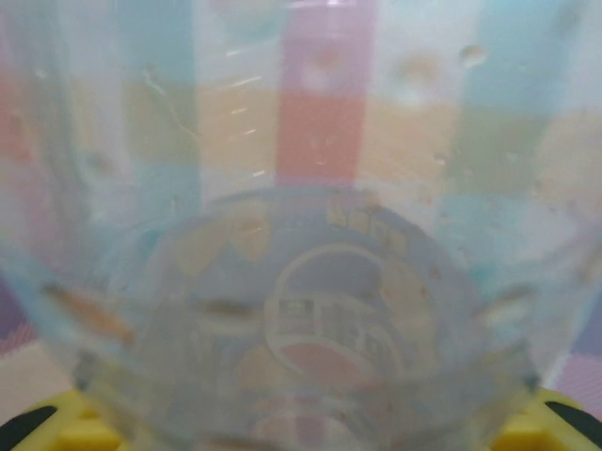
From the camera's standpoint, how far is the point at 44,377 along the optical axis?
0.326 metres

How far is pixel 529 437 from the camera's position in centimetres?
5.7

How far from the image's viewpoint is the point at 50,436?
55 millimetres

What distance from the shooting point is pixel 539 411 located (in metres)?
0.062

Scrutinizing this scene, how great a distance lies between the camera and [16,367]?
31.2 centimetres

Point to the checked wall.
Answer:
[319, 132]
